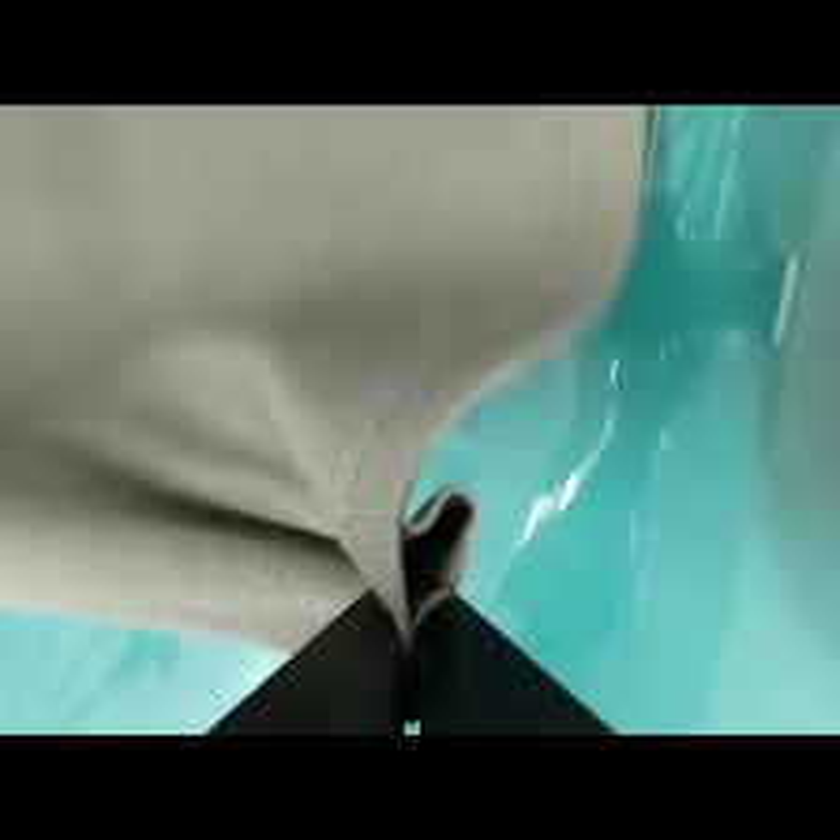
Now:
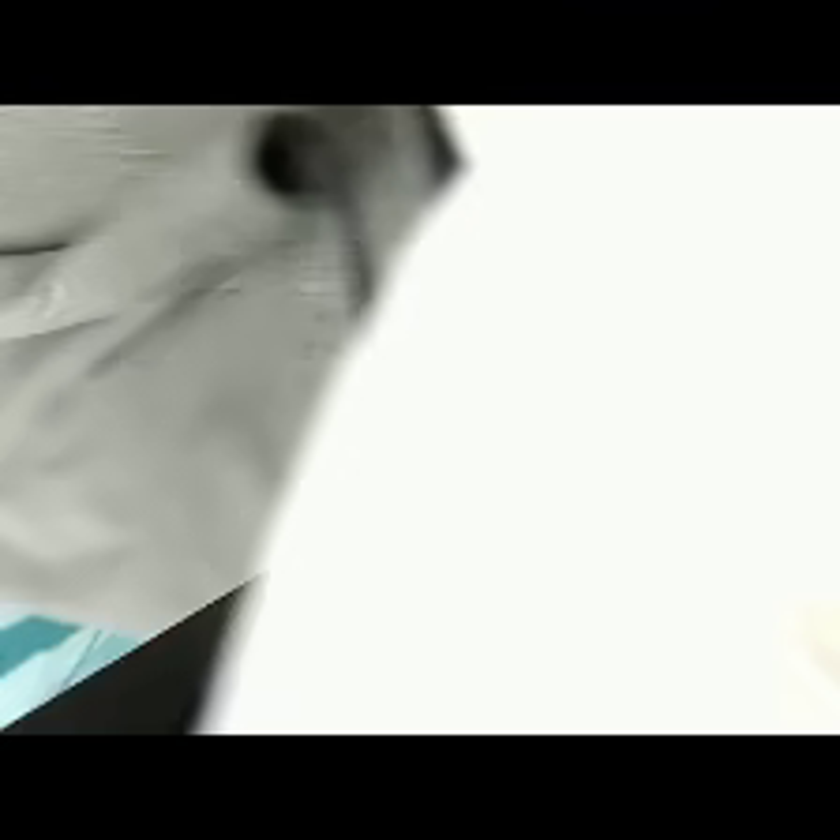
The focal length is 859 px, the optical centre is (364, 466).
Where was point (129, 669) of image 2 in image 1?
on the gripper
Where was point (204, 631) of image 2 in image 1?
on the gripper
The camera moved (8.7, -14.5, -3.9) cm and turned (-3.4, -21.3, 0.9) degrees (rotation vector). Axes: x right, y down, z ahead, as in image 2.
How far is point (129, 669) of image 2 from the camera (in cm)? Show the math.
Same point in image 1: it moves with the camera, so can't triangulate
Depth by eye ~ 12.2 cm
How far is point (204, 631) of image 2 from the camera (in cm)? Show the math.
Same point in image 1: it moves with the camera, so can't triangulate
Depth by eye ~ 13.7 cm
